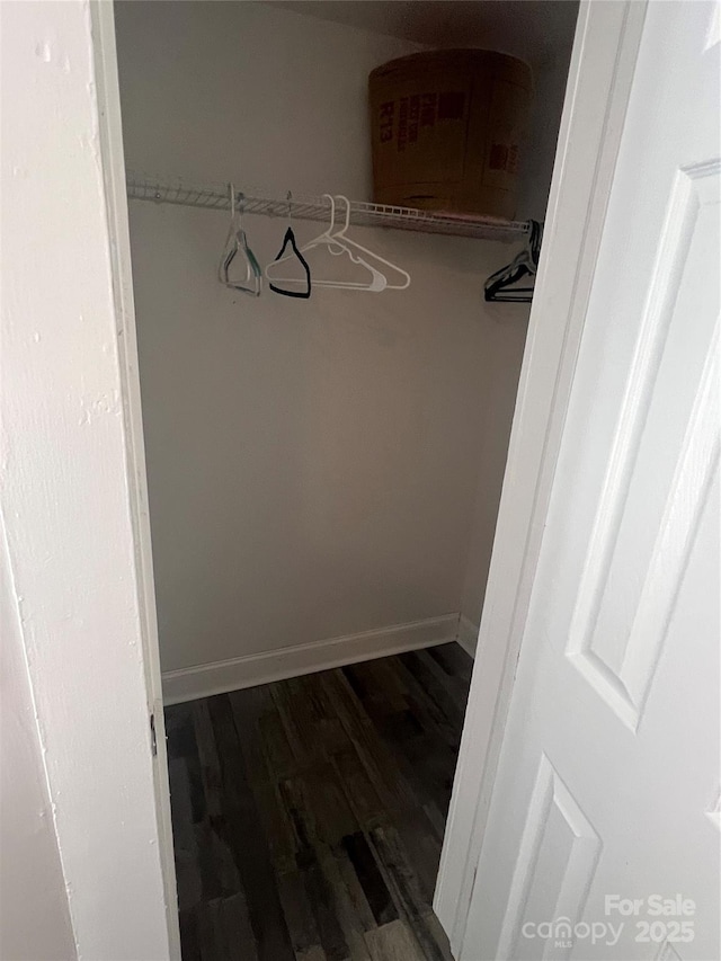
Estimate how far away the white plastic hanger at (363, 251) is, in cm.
169.8
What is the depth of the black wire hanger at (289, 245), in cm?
165.0
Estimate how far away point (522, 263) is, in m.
1.911
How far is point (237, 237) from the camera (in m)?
1.612
